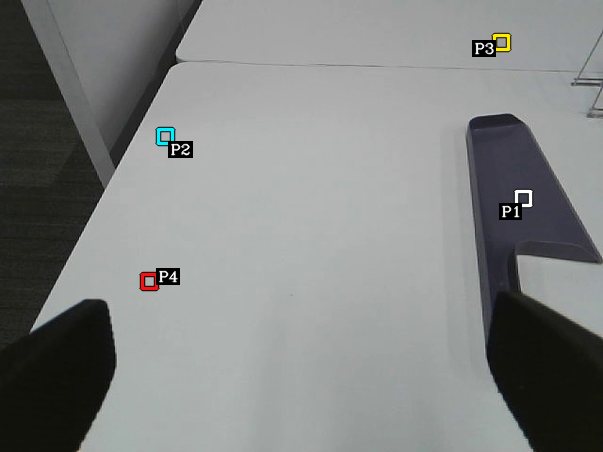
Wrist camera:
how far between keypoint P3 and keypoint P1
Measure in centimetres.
It's about 31 cm.
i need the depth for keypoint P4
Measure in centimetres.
Keypoint P4 sits about 42 cm away.
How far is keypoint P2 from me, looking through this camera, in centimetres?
55 cm.
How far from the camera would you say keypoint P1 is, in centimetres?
49 cm.
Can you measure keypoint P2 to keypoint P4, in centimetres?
Roughly 20 cm in a straight line.
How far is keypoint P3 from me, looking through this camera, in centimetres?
69 cm.
